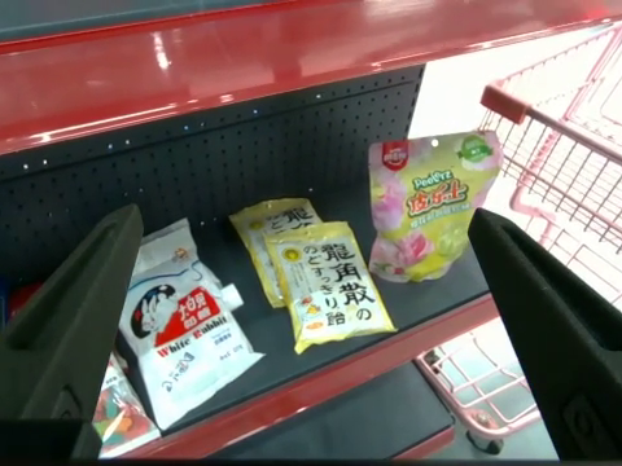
### Would you say the surface at (232, 350) or the surface at (147, 100) is farther from the camera? Reply in plain English.
When the surface at (232, 350) and the surface at (147, 100) are compared by camera distance, the farther is the surface at (232, 350).

### From this vantage point, how far off is the surface at (239, 282)? Reply in plain English.
Measured from the camera, the surface at (239, 282) is 58.1 cm away.

### The surface at (258, 417) or the surface at (55, 408), which one's closer? Reply in plain English.
For the surface at (55, 408) versus the surface at (258, 417), closer to the camera is the surface at (55, 408).

### what is distance of the surface at (380, 237) to the camera
Reply in plain English.
Seen from the camera, the surface at (380, 237) lies at a depth of 57.2 cm.

### From the camera, how far is the surface at (327, 219)? Reply in plain English.
The range from the camera to the surface at (327, 219) is 68.0 cm.

